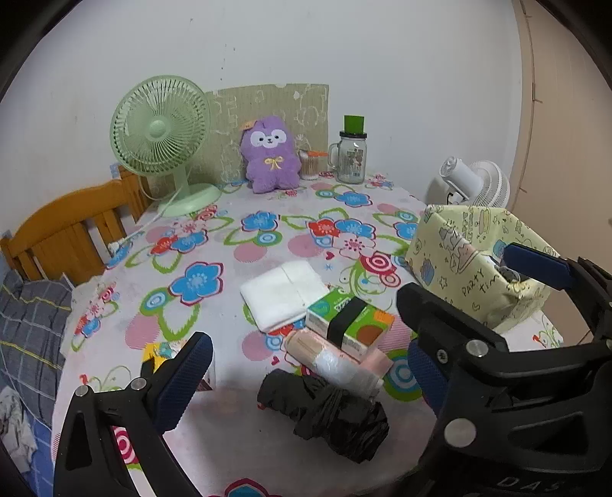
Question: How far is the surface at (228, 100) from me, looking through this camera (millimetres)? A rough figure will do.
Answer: In camera coordinates, the surface at (228, 100) has a depth of 496 mm.

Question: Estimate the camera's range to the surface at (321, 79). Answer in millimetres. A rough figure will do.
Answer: From the viewpoint of this photo, the surface at (321, 79) is 518 mm away.

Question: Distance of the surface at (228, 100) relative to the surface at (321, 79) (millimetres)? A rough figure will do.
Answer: In the real scene, the surface at (321, 79) and the surface at (228, 100) are separated by 269 mm, point to point.

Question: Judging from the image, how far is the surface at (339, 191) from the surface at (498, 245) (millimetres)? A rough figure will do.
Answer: distance from the surface at (339, 191) to the surface at (498, 245) is roughly 382 mm

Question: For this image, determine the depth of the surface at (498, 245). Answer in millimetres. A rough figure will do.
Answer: Relative to the camera, the surface at (498, 245) sits at a depth of 305 mm.

